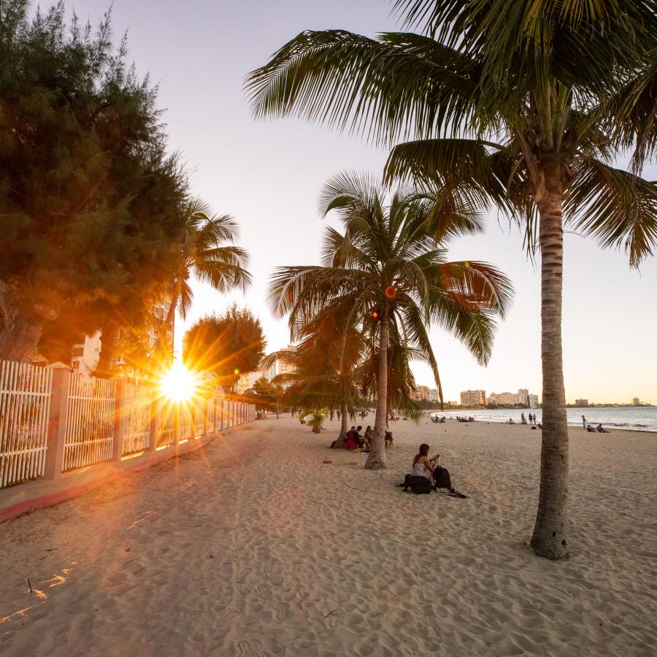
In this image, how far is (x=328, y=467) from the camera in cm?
1233

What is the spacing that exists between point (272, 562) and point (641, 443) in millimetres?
27605

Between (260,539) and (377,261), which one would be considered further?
(377,261)

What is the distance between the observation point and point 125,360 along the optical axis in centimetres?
1783

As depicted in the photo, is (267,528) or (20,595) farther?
(267,528)

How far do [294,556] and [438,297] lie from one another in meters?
7.92

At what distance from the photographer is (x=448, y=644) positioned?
3.20m

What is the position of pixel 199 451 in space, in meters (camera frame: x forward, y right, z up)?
(16.28, -5.04, -4.81)

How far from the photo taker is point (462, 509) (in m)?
7.38

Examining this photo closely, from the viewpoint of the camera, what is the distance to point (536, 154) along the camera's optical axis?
17.3 feet

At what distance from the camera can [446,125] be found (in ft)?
17.1

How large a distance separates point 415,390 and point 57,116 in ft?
40.9

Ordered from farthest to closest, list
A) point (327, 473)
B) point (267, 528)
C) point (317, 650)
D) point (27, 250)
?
point (327, 473), point (27, 250), point (267, 528), point (317, 650)

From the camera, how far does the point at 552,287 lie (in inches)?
200

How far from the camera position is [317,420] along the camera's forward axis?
26.6 metres

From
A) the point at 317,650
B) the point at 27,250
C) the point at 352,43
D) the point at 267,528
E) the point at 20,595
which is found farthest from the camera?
the point at 27,250

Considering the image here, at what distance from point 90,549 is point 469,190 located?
721 cm

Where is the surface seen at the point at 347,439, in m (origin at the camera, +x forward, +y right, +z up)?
(18.00, 0.81, -4.78)

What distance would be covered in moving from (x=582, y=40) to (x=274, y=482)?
9.52 meters

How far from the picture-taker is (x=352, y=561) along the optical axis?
4.90 meters

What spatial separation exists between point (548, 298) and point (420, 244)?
7102 mm

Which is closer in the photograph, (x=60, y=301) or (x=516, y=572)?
(x=516, y=572)

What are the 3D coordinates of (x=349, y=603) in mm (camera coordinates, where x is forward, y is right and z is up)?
(3844, 192, -2539)
